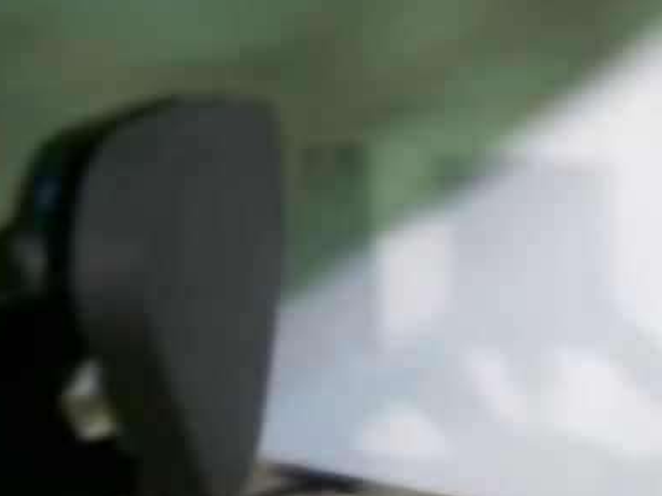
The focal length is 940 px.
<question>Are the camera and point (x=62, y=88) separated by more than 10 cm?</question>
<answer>Yes.</answer>
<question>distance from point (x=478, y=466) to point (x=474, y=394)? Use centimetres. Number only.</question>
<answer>1.9</answer>
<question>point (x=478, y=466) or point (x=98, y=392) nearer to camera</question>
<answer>point (x=98, y=392)</answer>
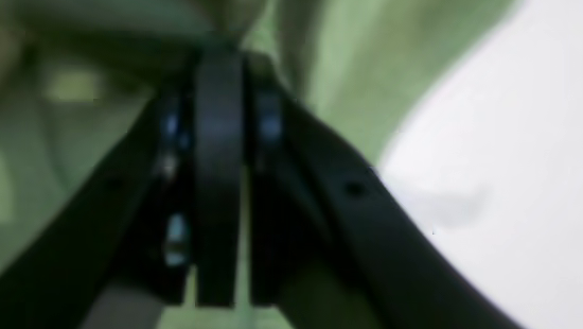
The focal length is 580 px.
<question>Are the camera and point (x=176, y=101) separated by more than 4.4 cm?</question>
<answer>Yes.</answer>
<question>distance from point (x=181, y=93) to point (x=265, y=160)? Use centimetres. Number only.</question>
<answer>2.1</answer>
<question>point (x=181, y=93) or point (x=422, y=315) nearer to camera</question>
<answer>point (x=422, y=315)</answer>
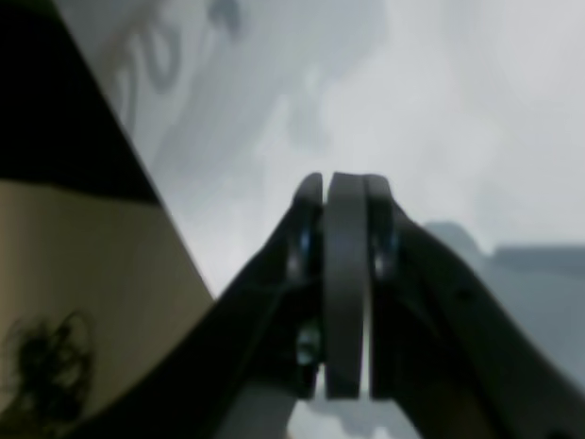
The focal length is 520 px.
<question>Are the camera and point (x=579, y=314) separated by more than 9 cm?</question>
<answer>Yes.</answer>
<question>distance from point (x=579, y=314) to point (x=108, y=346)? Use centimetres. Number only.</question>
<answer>207.1</answer>
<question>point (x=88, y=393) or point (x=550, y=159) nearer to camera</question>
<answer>point (x=550, y=159)</answer>
